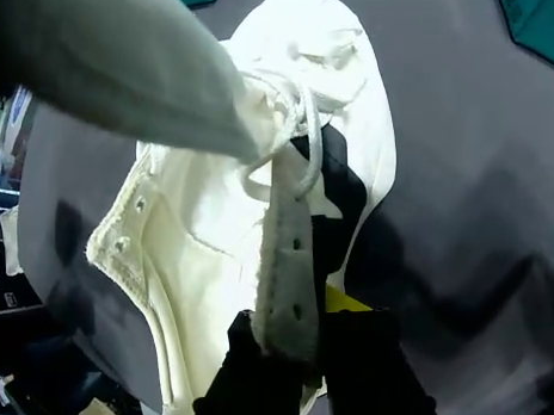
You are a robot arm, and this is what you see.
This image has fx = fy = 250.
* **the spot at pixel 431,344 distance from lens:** 17.4 cm
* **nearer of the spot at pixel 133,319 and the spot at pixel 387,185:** The spot at pixel 387,185
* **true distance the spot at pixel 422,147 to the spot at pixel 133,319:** 38.2 cm
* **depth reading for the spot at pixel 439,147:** 18.1 cm
